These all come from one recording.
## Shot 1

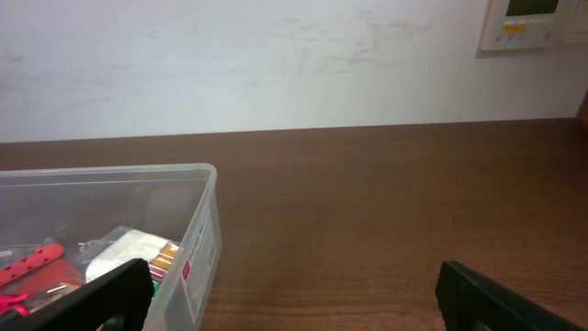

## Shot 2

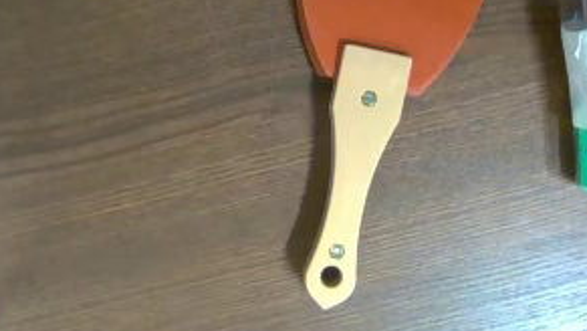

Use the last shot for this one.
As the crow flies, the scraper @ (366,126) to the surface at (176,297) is 13.0 cm.
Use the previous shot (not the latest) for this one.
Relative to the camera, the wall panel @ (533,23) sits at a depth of 51.7 cm.
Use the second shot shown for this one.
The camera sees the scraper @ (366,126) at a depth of 32.3 cm.
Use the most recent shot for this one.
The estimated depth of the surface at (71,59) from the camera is 32.7 cm.
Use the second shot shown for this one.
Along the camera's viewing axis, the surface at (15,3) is 32.3 cm out.
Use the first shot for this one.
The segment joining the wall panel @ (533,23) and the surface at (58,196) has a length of 75.4 cm.
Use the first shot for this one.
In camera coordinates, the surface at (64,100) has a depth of 60.5 cm.
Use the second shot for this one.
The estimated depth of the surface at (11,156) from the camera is 33.0 cm.
